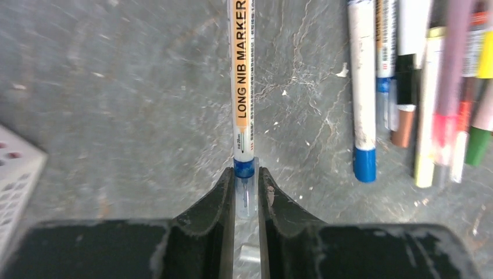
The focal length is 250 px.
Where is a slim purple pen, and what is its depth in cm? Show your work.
Location: (449, 107)
Edges: (438, 90), (459, 93)
Size in pixels = sqrt((459 - 438)**2 + (93 - 90)**2) = 21 px
Physical size ~ 1.4 cm
Depth = focal length * physical size / size in pixels = 250 * 1.4 / 21 = 16.7 cm
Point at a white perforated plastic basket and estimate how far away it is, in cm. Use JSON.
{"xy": [22, 159], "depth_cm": 22.6}
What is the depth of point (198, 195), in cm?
25.0
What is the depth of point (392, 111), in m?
0.186
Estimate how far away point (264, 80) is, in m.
0.196
